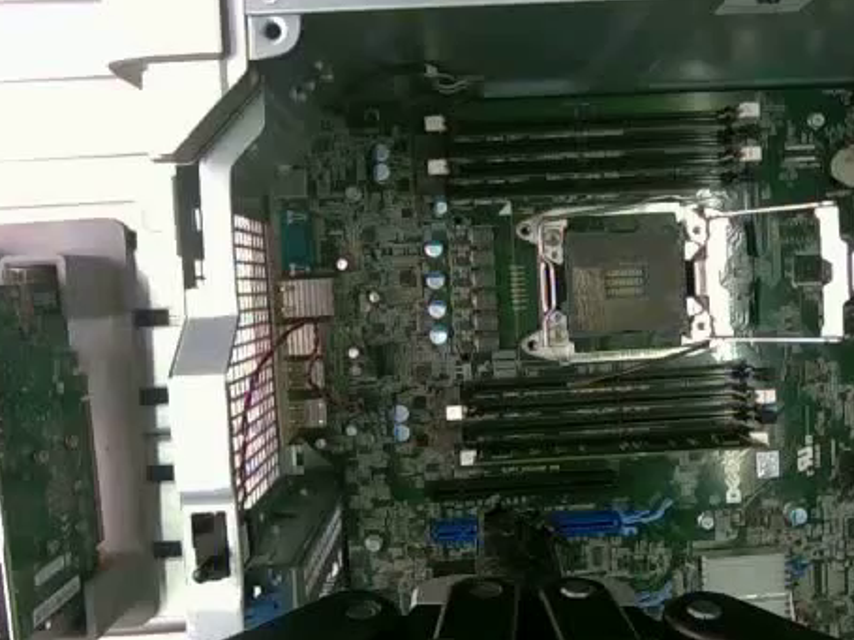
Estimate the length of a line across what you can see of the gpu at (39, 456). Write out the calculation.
Real size ≈ 15.8 cm
Endpoints: (35, 265), (43, 631)
Size in pixels = √((43 - 35)² + (631 - 265)²) = 366 px
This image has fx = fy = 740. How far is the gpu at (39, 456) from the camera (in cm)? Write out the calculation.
Depth = focal length · real size / size in pixels = 740 · 15.8 / 366 = 31.9 cm
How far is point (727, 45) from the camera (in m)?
0.289
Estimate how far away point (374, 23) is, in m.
0.223
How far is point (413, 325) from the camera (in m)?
0.359
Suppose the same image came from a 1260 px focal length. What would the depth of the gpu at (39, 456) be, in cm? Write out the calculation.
Depth = focal length · real size / size in pixels = 1260 · 15.8 / 366 = 54.4 cm
